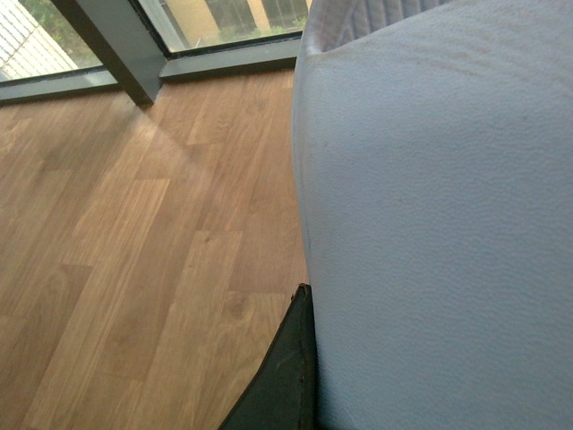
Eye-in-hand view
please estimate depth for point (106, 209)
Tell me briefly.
Roughly 35.4 in from the viewpoint.
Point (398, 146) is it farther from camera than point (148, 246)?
No
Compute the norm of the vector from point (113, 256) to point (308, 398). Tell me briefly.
Somewhere around 33.4 in.
